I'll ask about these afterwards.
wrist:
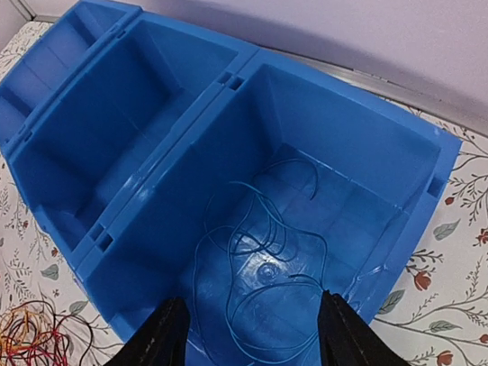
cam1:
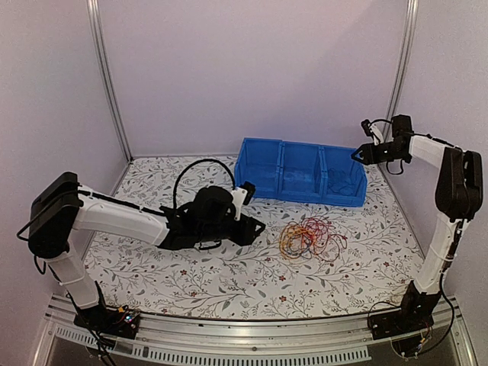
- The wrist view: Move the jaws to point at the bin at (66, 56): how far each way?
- left 25cm, then up 5cm
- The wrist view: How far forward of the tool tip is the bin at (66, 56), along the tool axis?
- 32cm
